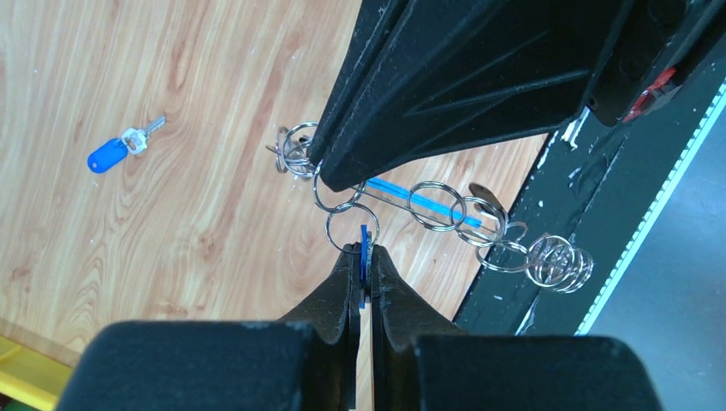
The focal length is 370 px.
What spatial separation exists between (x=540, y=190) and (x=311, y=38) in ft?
0.88

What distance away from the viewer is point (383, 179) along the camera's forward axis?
1.234 ft

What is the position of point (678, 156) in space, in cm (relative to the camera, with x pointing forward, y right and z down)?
(34.9, 29.5, -5.0)

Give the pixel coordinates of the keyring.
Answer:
[413, 190]

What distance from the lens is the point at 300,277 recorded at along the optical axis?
15.65 inches

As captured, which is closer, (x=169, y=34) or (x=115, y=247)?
(x=169, y=34)

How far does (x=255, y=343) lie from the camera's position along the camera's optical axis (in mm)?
32

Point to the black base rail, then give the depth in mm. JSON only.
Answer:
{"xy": [592, 180], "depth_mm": 360}

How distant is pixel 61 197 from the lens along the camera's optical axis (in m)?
0.40

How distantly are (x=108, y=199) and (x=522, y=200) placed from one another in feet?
1.43

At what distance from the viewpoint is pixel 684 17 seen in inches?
2.54

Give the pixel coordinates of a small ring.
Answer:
[345, 224]

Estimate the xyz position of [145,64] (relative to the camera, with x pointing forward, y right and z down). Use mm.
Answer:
(369, -225, -145)

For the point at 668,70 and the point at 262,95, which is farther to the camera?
the point at 262,95

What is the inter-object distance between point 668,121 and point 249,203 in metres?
0.42

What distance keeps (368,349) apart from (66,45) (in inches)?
18.41

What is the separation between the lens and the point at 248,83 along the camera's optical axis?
36.6cm

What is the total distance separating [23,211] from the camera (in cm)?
40.4

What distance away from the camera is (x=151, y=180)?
38.9 cm

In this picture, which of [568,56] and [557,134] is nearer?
[568,56]
